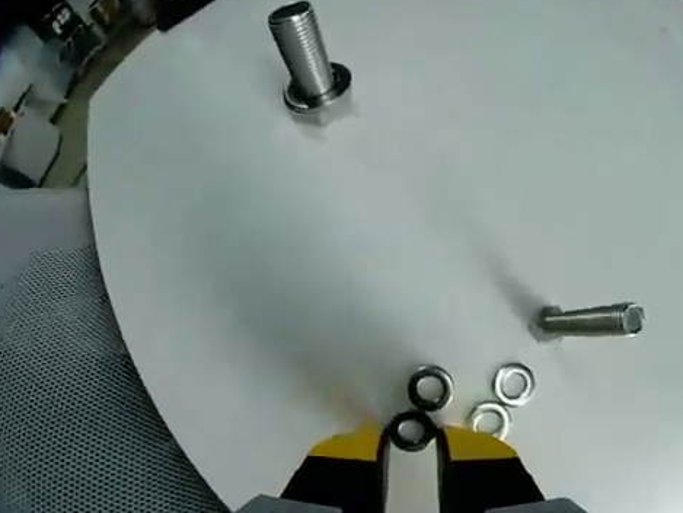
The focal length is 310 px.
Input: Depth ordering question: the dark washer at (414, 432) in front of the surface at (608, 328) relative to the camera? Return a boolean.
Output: false
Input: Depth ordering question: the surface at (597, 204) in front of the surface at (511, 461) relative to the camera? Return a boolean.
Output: false
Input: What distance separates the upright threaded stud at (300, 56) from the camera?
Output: 115 mm
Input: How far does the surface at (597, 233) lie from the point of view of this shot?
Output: 111 mm
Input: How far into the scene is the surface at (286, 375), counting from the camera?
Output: 128 mm
